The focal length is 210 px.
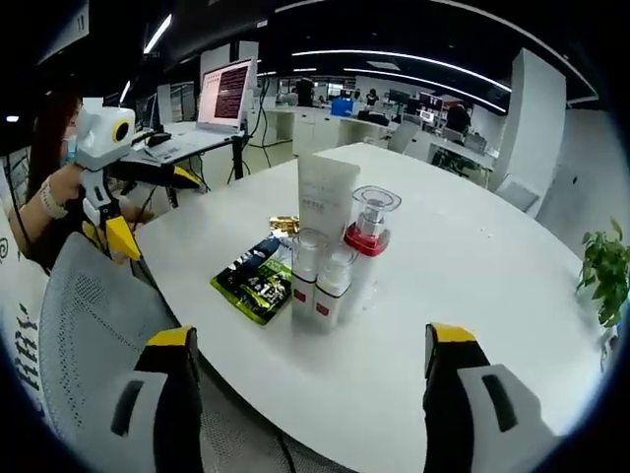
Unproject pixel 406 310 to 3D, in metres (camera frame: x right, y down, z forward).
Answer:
(0.134, 0.106, 0.261)

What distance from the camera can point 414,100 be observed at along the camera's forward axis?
362.8cm

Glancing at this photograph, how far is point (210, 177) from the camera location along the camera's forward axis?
188.3 cm

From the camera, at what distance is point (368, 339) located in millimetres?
228

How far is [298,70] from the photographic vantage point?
412.3cm

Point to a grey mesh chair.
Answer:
(89, 325)

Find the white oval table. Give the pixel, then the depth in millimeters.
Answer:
(472, 257), 357 millimeters

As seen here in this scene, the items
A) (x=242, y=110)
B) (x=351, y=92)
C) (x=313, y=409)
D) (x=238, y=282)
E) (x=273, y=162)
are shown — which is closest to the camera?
(x=313, y=409)

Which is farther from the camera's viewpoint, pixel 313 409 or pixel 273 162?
pixel 273 162

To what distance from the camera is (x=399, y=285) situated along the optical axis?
0.30 m

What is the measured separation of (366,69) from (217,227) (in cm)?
588.8

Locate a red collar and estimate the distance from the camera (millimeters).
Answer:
[370,236], 174 millimeters

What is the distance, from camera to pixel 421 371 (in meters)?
0.19

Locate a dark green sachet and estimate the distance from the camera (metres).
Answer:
(257, 279), 0.289 metres

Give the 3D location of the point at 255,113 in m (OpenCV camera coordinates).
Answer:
(-0.985, -2.134, 3.069)

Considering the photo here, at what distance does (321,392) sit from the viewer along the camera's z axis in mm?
174

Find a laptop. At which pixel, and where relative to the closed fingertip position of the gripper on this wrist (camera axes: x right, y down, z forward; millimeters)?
(225, 95), offset (-284, -504, 378)

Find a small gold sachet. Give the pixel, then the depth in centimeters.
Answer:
[285, 225], 40.7 centimeters

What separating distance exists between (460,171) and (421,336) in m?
3.57

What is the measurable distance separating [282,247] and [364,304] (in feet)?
0.54

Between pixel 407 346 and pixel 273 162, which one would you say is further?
pixel 273 162

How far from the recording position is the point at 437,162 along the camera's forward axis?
113.23 inches

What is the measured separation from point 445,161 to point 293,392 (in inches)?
146.32
